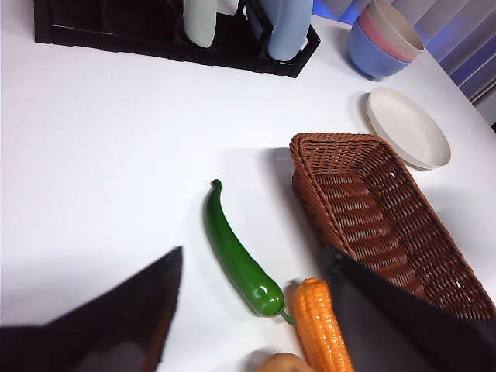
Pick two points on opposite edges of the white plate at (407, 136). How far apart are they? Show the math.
True size ≈ 20.3 cm
Opposite edges: (369, 92), (444, 164)
Apparent size = sqrt((444 - 369)^2 + (164 - 92)^2) = 104 px
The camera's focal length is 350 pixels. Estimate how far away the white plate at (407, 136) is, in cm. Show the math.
Distance from the camera = focal length * true size / apparent size = 350 * 20.3 / 104 = 68.3 cm
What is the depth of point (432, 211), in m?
0.469
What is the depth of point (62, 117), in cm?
38.1
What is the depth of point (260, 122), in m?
0.530
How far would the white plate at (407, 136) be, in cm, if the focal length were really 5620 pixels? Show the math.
Distance from the camera = focal length * true size / apparent size = 5620 * 20.3 / 104 = 1097.0 cm
